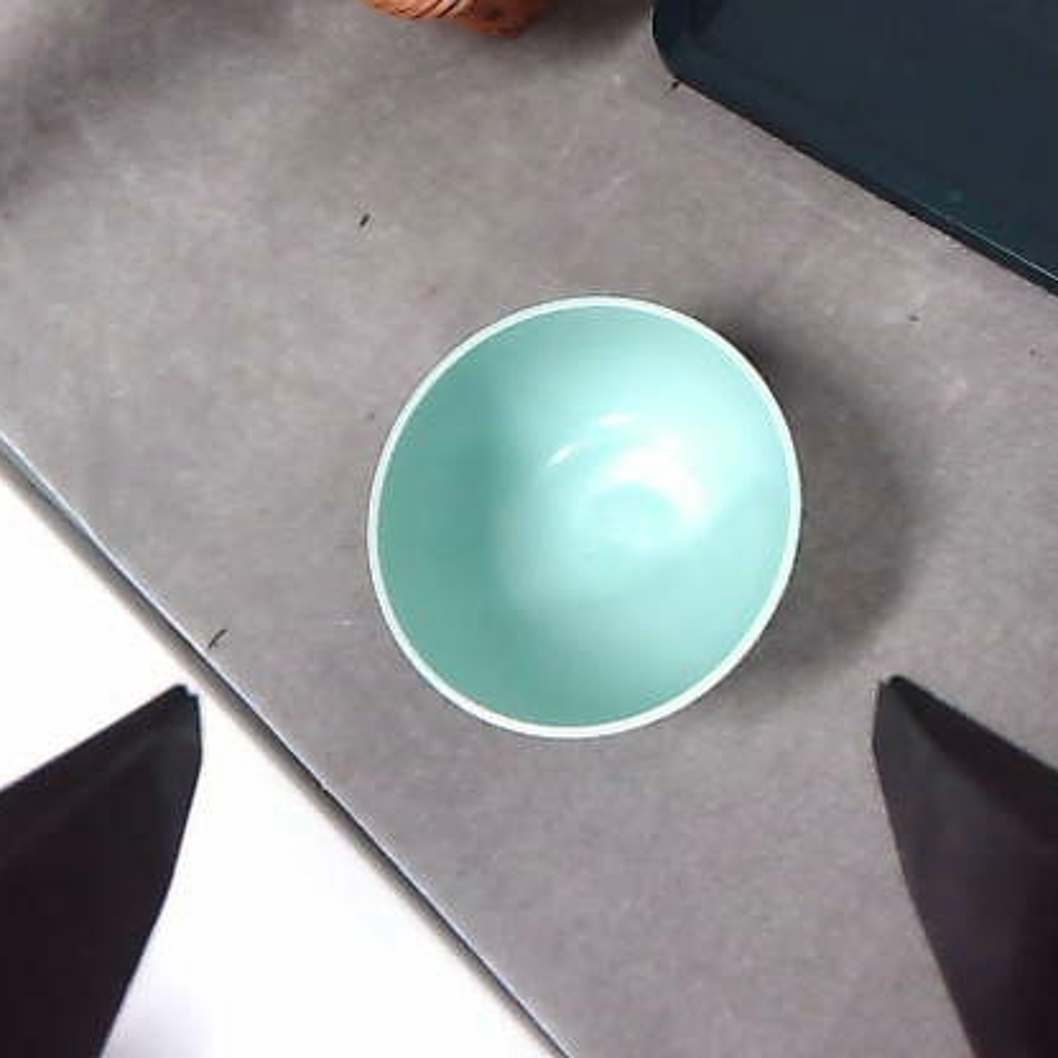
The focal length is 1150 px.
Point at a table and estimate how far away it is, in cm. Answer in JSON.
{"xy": [85, 164], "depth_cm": 47.5}
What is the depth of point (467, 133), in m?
0.42
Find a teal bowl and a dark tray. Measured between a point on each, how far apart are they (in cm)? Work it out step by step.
Teal bowl: pixel (585, 513), depth ~ 35.7 cm
Dark tray: pixel (1028, 65), depth ~ 35.3 cm
Difference in the image plane ~ 19.3 cm
Depth difference = 35.7 - 35.3 = 0.4 cm
Straight-line distance = sqrt(difference in the image plane**2 + depth difference**2) = sqrt(19.3**2 + 0.4**2) = 19.3 cm
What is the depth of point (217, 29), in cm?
47.3
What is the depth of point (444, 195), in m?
0.41
